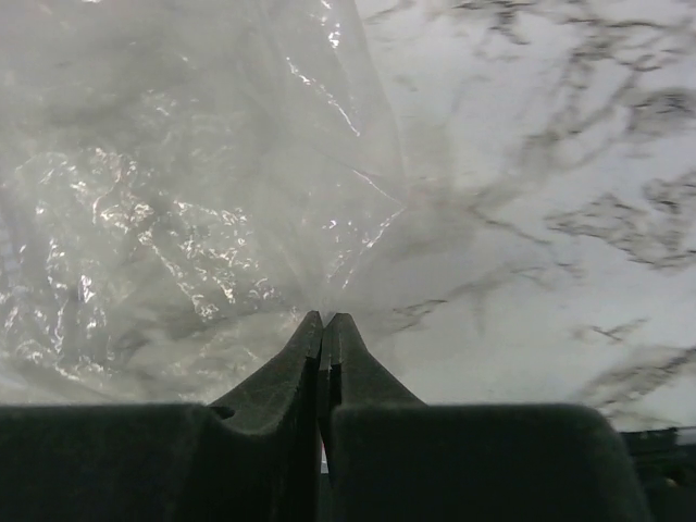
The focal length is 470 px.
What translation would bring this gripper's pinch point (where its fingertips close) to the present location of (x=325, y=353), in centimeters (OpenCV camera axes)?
(0.1, 0.2, -3.9)

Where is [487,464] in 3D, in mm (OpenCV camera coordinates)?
(9, 14, 31)

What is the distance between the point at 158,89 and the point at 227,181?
0.036 metres

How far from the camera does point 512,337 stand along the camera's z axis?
8.11 inches

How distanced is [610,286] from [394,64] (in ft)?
0.432

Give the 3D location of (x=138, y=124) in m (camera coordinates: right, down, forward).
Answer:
(-0.070, -0.046, 0.157)

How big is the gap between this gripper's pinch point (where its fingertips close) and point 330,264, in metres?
0.039

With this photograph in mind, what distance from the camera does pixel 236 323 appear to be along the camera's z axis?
7.45 inches

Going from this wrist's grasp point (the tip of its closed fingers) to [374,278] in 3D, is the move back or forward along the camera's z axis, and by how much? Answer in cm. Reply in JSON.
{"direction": "forward", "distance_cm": 3.9}

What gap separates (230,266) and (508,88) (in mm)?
120

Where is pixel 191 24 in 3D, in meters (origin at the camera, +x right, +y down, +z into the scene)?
(-0.049, -0.074, 0.147)

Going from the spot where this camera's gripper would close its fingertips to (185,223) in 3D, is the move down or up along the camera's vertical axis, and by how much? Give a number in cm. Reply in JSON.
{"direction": "up", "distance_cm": 3.3}

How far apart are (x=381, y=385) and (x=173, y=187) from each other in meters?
0.115

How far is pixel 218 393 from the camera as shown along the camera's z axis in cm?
20.1

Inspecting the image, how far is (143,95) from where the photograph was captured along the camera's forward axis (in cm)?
15.4

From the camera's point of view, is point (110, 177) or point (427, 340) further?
point (427, 340)

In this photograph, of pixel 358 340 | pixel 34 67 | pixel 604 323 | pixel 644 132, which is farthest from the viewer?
pixel 604 323

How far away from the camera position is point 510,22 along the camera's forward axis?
157mm

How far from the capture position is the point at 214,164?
16.5cm

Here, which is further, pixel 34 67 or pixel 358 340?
pixel 34 67

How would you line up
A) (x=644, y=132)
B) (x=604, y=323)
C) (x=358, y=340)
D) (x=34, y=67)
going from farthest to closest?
(x=604, y=323) → (x=644, y=132) → (x=34, y=67) → (x=358, y=340)

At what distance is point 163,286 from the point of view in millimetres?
180

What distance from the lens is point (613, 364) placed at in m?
0.218

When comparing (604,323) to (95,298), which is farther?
(604,323)

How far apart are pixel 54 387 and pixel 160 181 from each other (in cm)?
10.0

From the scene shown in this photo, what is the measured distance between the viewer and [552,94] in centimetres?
16.8

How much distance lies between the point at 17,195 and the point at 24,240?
17mm
